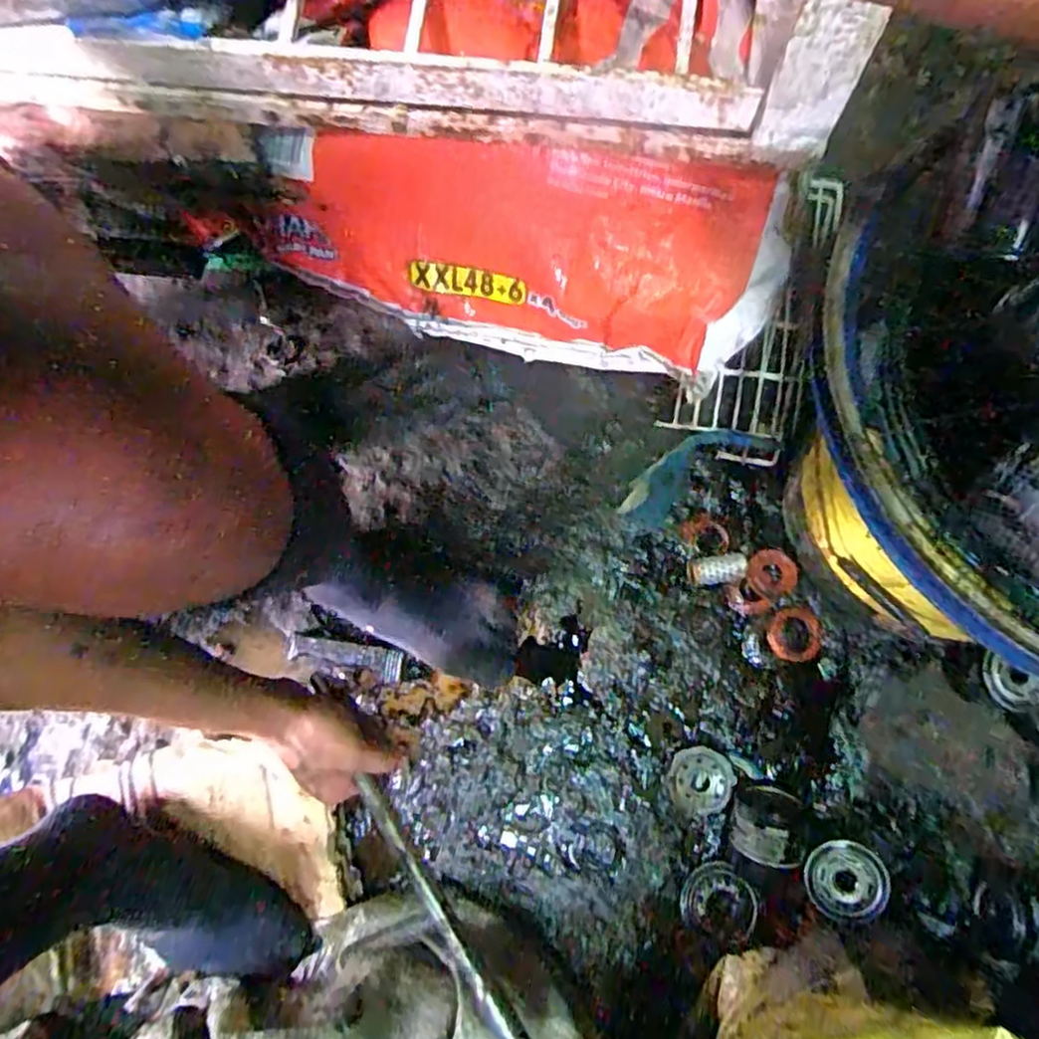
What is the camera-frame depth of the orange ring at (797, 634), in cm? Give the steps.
Edges: (765, 634), (822, 634)
Real size across the view ≈ 5.8 cm
Size in the image = 822 − 765 = 57 px
Focal length ≈ 710 px
Distance = focal length × real size ÷ size in the image = 710 × 5.8 ÷ 57 = 72.2 cm
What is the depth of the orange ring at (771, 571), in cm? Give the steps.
Edges: (745, 575), (798, 575)
Real size across the view ≈ 5.4 cm
Size in the image = 798 − 745 = 53 px
Distance = focal length × real size ÷ size in the image = 710 × 5.4 ÷ 53 = 72.3 cm
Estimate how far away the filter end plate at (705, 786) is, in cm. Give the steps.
Edges: (665, 781), (737, 781)
Real size across the view ≈ 6.9 cm
Size in the image = 737 − 665 = 72 px
Distance = focal length × real size ÷ size in the image = 710 × 6.9 ÷ 72 = 68.0 cm
